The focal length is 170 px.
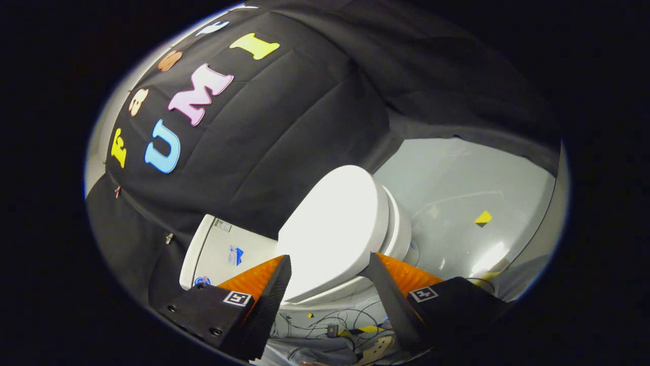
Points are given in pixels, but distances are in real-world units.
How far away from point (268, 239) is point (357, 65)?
44.03 inches

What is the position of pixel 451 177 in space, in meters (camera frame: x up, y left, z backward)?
(0.060, -0.527, -0.586)

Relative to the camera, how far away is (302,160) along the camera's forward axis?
0.91 metres

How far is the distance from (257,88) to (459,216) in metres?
1.11

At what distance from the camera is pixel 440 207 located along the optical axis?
56.4cm

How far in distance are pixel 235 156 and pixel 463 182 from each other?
43.48 inches

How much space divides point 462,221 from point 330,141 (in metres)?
0.79

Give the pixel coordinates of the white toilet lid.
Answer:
(335,229)

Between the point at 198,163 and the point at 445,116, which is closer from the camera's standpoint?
the point at 445,116

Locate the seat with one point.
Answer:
[399,231]

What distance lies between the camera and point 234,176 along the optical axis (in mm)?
836

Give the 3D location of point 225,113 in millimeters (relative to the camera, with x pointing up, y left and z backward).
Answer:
(454, 542, -648)

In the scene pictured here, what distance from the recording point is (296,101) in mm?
733

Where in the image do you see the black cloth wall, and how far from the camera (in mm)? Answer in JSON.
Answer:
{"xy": [284, 127], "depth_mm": 788}

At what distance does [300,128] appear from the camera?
0.82 meters

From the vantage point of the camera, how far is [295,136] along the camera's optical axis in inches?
32.70

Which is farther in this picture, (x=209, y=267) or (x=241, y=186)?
(x=241, y=186)

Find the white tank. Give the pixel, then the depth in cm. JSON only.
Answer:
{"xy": [218, 251], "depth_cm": 40.9}

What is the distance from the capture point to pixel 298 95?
719mm

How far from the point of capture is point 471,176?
501 millimetres

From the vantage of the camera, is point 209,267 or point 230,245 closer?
point 209,267
